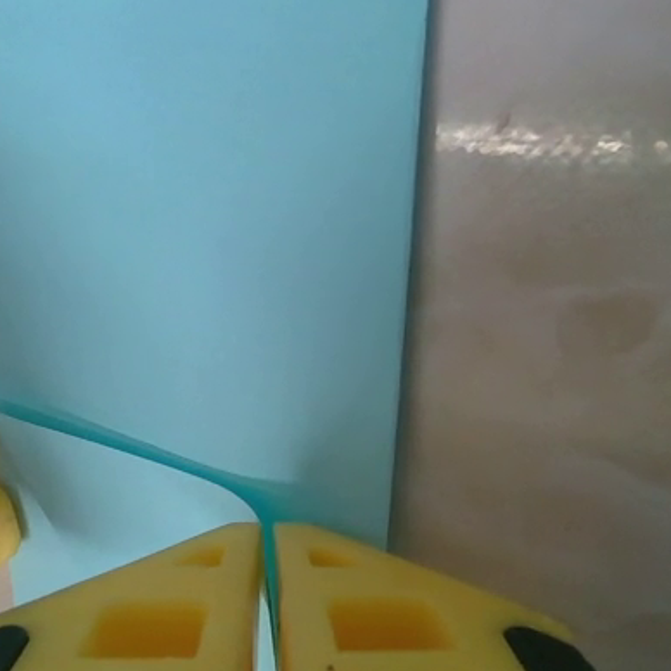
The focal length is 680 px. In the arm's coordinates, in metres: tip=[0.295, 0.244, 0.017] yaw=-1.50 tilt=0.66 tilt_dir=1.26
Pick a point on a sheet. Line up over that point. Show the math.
Sheet: at (178, 135)
Going straight down, the gripper lands at: (302, 527)
Error right in the image ≈ -0.020 m
Error up in the image ≈ 0.057 m
Image right, in the arm's axes = (cos(yaw), sin(yaw)) = (cos(-1.50), sin(-1.50)) = (0.071, -0.997)
Image up, in the arm's axes = (-sin(yaw), cos(yaw)) = (0.997, 0.071)
Move = error right · image right + error up · image up = -0.020 · (0.071, -0.997) + 0.057 · (0.997, 0.071) = (0.055, 0.024) m
Goal = tip + move = (0.295, 0.244) + (0.055, 0.024) = (0.350, 0.268) m
Distance to move = √(0.055² + 0.024²) = 0.060 m
Lined up to begin with (within 0.02 m)? 0.060 ≥ 0.02, so no
